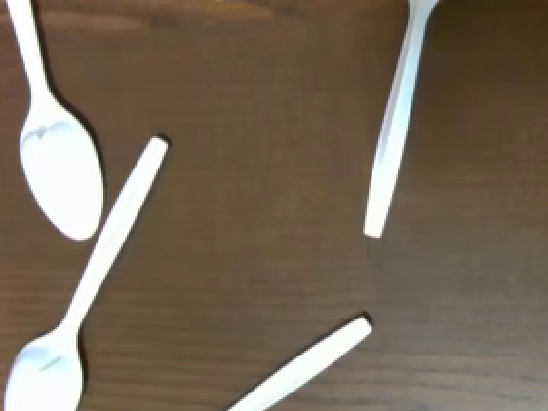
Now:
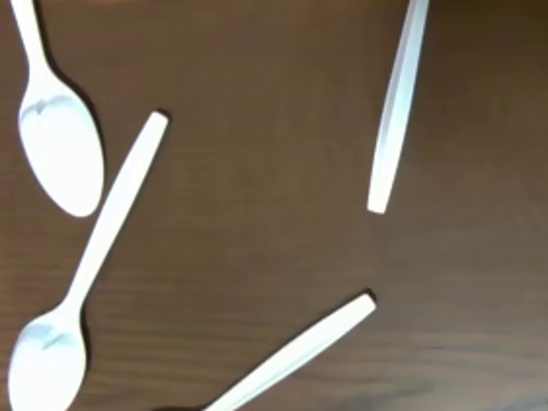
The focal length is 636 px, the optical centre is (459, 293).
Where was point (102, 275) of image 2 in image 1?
[100, 297]
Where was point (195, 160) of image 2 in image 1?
[194, 185]
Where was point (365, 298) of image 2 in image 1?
[361, 321]
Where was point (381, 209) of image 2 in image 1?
[377, 233]
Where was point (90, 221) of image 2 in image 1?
[89, 243]
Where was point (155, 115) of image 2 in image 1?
[154, 141]
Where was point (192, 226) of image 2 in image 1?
[190, 250]
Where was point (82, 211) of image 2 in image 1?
[82, 234]
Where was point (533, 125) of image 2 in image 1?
[527, 152]
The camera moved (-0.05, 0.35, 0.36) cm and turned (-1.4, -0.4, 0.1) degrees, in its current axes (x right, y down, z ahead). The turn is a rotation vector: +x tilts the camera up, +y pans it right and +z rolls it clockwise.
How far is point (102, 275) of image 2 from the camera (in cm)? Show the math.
In image 1: (100, 297)
Lens distortion: small
Corrected for the turn = (100, 297) rotated by (1.4, 0.4, -0.1) degrees = (106, 282)
Parallax in y = 282 − 275 = 7 px, too small to triangulate
Depth ≈ 30.1 cm
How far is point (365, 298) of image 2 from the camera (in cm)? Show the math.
In image 1: (361, 321)
Lens distortion: small
Corrected for the turn = (361, 321) rotated by (1.4, 0.4, -0.1) degrees = (366, 306)
Parallax in y = 306 − 298 = 8 px, too small to triangulate
Depth ≈ 29.0 cm
